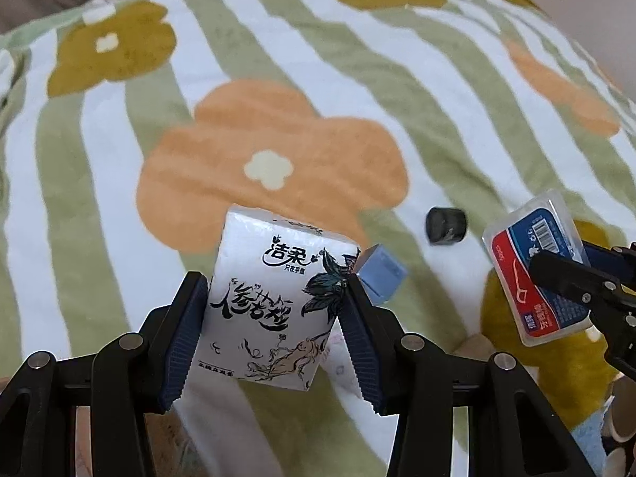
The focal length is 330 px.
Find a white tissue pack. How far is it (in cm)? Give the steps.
Pixel: (272, 304)
Edges: (209, 286), (335, 317)
Size in the image = √((335 - 209)² + (317 - 286)²) = 130 px
Real size ≈ 4.4 cm
Depth = focal length · real size / size in the image = 330 · 4.4 / 130 = 11.2 cm
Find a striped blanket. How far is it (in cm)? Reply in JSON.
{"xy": [60, 170], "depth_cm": 34.0}
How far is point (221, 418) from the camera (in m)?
0.218
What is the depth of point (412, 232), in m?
0.297
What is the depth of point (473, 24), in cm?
40.4
